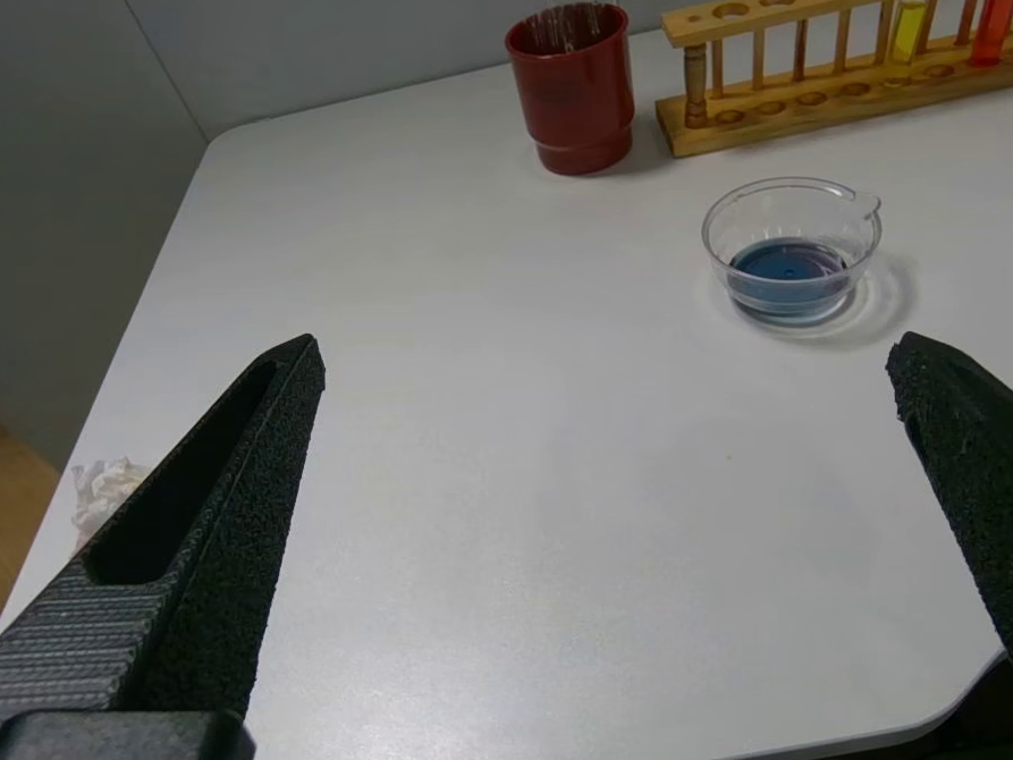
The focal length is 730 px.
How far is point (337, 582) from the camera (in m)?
0.326
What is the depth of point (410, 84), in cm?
67.5
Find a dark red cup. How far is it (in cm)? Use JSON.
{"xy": [573, 82], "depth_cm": 45.9}
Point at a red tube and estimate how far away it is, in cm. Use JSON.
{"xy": [992, 28], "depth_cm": 46.8}
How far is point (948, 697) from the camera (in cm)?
24.8
